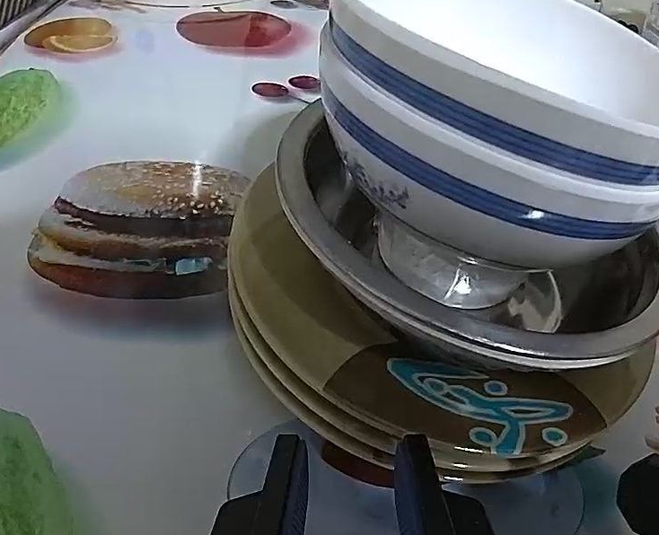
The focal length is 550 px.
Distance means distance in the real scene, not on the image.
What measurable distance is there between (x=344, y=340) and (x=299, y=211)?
0.123 feet

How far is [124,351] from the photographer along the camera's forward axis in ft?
0.567

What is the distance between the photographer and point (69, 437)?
5.82 inches

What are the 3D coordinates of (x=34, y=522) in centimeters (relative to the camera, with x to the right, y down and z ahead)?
(-8.4, 7.0, 12.7)

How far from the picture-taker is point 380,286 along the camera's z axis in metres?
0.122

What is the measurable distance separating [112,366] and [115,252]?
5.3 cm

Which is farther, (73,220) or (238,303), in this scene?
(73,220)

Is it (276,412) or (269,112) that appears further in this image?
(269,112)

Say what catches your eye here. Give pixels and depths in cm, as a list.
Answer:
- steel dish (637, 295): 14.5 cm
- fruit-print table (99, 394): 16.0 cm

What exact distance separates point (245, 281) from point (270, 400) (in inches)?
1.54

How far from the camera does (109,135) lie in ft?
0.846

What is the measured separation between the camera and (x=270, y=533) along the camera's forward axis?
83 millimetres

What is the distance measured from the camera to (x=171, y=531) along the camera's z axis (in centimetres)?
13.3

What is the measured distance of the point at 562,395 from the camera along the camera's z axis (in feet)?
0.482

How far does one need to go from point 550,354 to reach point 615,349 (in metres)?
0.020

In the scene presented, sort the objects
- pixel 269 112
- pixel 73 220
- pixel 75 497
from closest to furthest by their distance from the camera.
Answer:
pixel 75 497 < pixel 73 220 < pixel 269 112

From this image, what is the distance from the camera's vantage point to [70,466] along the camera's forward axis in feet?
0.463

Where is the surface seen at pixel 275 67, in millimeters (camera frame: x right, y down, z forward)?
(-34, -126, 332)
